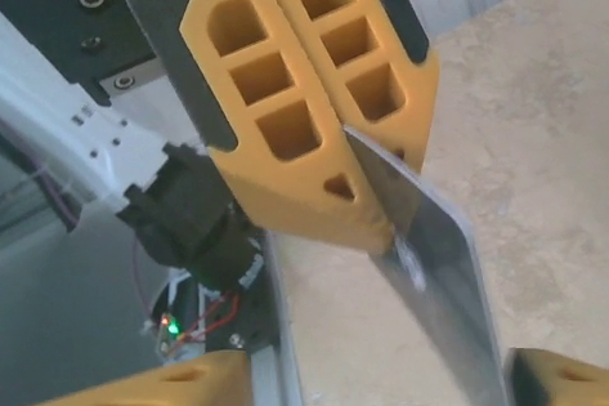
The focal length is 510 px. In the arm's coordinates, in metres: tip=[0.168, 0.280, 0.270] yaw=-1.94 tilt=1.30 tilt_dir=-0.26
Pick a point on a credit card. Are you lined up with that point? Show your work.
Credit card: at (444, 272)
Where the gripper would land if lowered straight down: below the picture
Gap right in the picture ≈ 0.018 m
Gap up in the picture ≈ 0.005 m
Picture right, in the arm's axes = (cos(yaw), sin(yaw)) = (cos(-1.94), sin(-1.94)) = (-0.361, -0.933)
Picture up, in the arm's axes = (-sin(yaw), cos(yaw)) = (0.933, -0.361)
Move = gap right · picture right + gap up · picture up = 0.018 · (-0.361, -0.933) + 0.005 · (0.933, -0.361) = (-0.002, -0.019) m
Target = tip + move = (0.168, 0.280) + (-0.002, -0.019) = (0.166, 0.261) m
Length of the move = √((-0.002)² + (-0.019)²) = 0.019 m
Lined up (within 0.02 m)? 0.019 < 0.02, so yes
